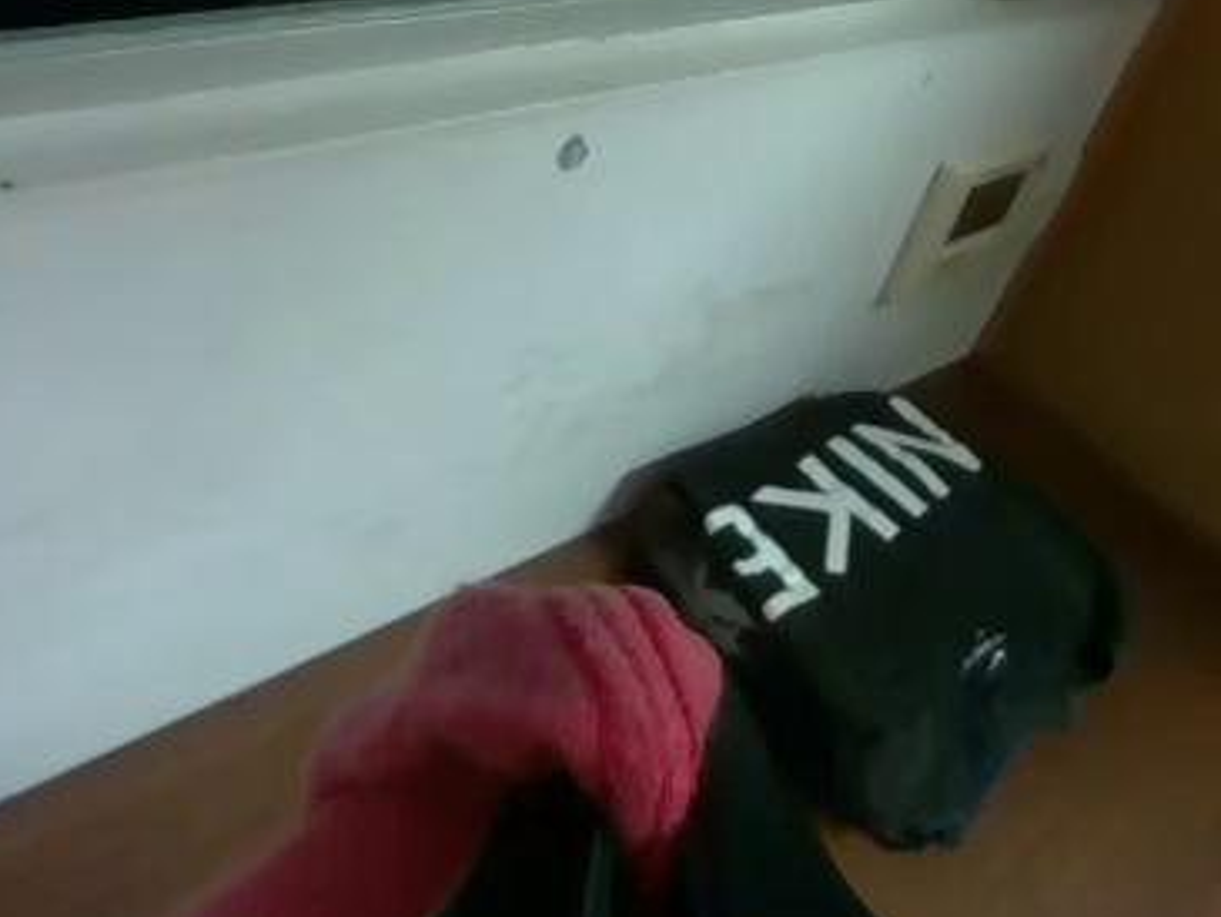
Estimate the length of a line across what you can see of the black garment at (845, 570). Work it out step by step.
True span: about 26.9 cm
Edges: (712, 445), (1021, 736)
Span in the image = sqrt((1021 - 712)^2 + (736 - 445)^2) = 424 px
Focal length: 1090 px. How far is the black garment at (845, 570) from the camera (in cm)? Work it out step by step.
Distance = focal length * true span / span in the image = 1090 * 26.9 / 424 = 69.2 cm
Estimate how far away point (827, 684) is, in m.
0.64
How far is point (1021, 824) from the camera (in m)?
0.67
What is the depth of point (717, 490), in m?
0.73
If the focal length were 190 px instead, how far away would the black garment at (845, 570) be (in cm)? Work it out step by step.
Distance = focal length * true span / span in the image = 190 * 26.9 / 424 = 12.1 cm
